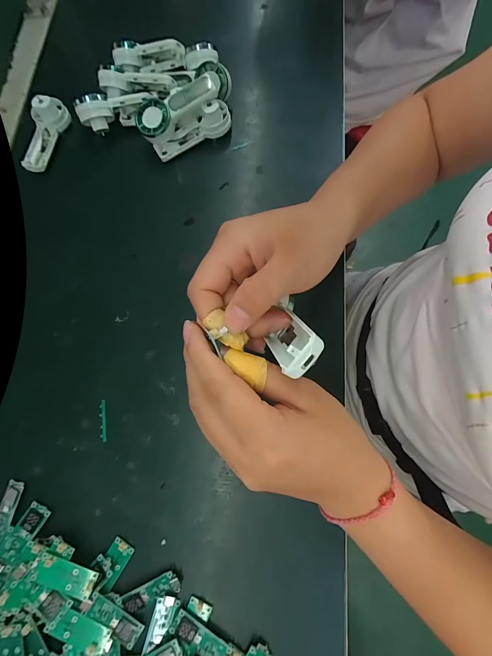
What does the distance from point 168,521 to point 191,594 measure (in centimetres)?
5.6

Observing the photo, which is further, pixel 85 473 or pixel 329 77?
pixel 329 77

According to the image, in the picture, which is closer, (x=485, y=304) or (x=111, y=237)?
(x=485, y=304)

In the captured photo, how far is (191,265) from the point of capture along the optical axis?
0.318 m

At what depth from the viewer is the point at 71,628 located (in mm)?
230

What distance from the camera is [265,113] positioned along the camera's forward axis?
0.357 m

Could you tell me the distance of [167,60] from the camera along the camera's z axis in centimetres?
34.8

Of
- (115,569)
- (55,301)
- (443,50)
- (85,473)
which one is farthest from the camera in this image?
(443,50)

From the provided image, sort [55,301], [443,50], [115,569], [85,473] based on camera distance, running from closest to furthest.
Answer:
[115,569], [85,473], [55,301], [443,50]

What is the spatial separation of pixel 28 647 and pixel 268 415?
0.945 ft

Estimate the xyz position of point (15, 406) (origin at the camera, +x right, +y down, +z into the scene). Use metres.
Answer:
(-0.222, 0.076, 0.294)

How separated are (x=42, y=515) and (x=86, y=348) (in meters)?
0.146

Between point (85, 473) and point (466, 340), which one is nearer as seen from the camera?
point (466, 340)

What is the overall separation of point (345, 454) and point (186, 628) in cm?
20.5

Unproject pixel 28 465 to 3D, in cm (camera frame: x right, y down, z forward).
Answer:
(-19.7, 12.4, 27.6)

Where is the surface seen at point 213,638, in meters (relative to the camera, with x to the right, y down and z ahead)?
(-0.025, 0.238, 0.233)

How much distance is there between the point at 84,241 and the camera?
1.076 ft

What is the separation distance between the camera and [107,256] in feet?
1.064

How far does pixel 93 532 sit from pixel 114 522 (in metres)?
0.018

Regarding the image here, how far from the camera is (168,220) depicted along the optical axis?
13.18 inches

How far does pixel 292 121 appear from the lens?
1.188 ft

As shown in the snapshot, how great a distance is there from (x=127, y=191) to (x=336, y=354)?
0.596m

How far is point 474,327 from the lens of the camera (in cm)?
17.2
